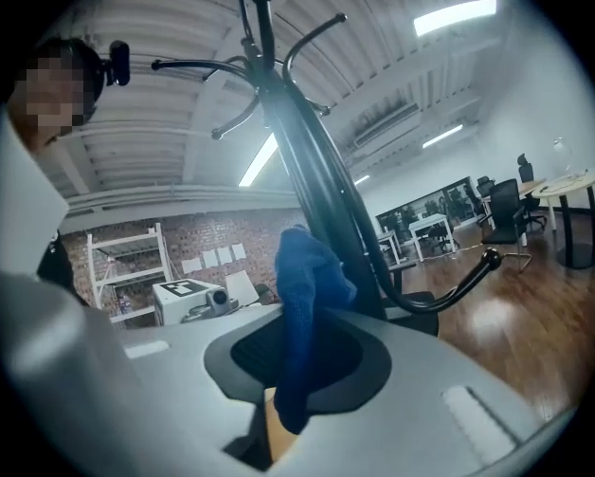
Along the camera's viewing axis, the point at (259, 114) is 151.1 cm out.
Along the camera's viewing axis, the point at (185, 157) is 144.4 cm out.
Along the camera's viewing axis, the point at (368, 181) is 426.5 cm out.
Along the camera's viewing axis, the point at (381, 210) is 428.0 cm out.
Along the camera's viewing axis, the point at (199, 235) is 226.0 cm out.
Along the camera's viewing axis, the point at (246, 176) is 193.1 cm out.
